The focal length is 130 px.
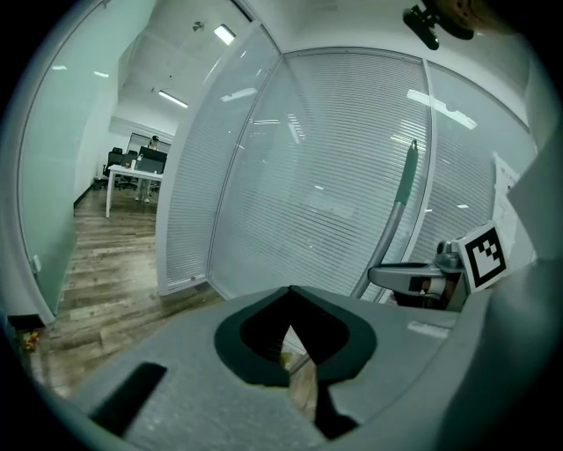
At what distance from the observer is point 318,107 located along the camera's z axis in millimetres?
691

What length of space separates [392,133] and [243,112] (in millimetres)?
1068

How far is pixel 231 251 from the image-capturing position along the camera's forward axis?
0.988m

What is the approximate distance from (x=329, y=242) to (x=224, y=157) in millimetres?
971

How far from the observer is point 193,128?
24.22 inches

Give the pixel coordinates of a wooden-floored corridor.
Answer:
[98,265]

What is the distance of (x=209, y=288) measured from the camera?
41.61 inches

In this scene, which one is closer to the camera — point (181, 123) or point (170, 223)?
point (181, 123)

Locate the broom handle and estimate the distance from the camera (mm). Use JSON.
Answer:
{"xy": [400, 203], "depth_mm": 164}

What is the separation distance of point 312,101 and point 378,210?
0.815 metres

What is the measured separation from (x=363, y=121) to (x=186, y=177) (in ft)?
3.723

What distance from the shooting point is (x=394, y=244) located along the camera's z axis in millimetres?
552

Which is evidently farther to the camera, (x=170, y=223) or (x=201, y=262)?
(x=201, y=262)

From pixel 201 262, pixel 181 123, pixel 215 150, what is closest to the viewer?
pixel 181 123

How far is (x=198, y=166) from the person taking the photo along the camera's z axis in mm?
761

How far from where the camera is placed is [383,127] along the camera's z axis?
1.779ft

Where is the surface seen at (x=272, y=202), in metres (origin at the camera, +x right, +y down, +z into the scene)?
(-0.091, -0.132, 0.831)

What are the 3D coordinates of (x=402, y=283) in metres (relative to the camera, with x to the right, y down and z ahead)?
(0.152, 0.080, 0.133)

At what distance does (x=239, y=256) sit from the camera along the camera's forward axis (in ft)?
3.131
